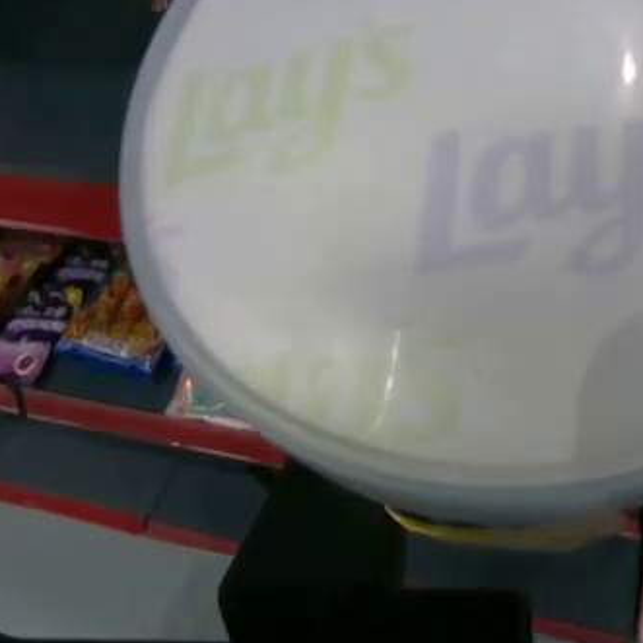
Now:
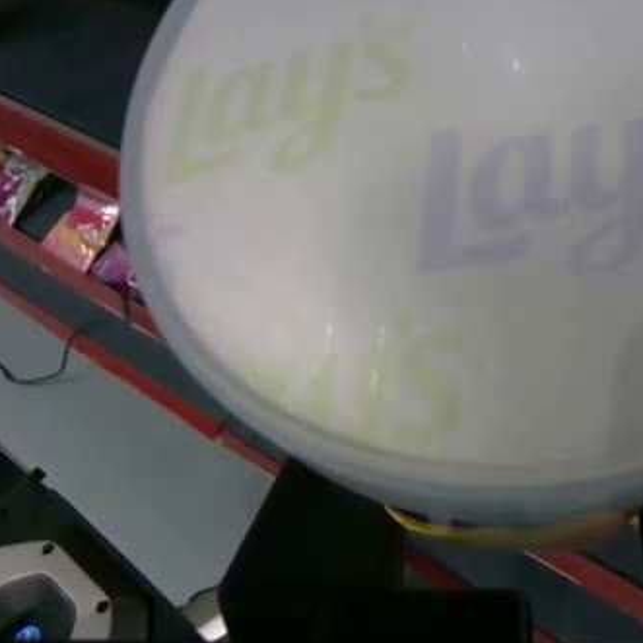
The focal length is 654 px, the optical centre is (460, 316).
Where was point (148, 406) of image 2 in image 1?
[57, 527]
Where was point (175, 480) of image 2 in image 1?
[105, 594]
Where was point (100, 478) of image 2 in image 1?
[15, 620]
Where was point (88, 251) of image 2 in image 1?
out of view
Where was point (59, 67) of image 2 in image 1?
out of view
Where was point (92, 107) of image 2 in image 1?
out of view
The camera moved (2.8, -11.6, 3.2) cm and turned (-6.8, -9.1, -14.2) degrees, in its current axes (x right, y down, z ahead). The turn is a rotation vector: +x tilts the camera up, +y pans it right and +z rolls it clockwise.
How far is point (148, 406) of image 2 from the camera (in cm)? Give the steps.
Same point in image 1: (57, 527)
Lens distortion: small
Without the rotation = (57, 527) rotated by (6.8, 9.1, 14.2) degrees = (169, 350)
Disparity in y = 350 - 406 = -56 px
Pixels from centre = 350 - 316 = 34 px
Depth = (focal length · move down - pixels from centre · move ahead) / disparity = (654 · (-11.6) - 34 · 3.2) / (-56) = (-7586.4 - 108.8) / (-56) = -7695.2 / (-56) = 137.4 cm
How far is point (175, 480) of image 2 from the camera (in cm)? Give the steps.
Same point in image 1: (105, 594)
Lens distortion: small
Without the rotation = (105, 594) rotated by (6.8, 9.1, 14.2) degrees = (197, 418)
Disparity in y = 418 - 480 = -62 px
Pixels from centre = 418 - 316 = 102 px
Depth = (focal length · move down - pixels from centre · move ahead) / disparity = (654 · (-11.6) - 102 · 3.2) / (-62) = (-7586.4 - 326.4) / (-62) = -7912.8 / (-62) = 127.6 cm
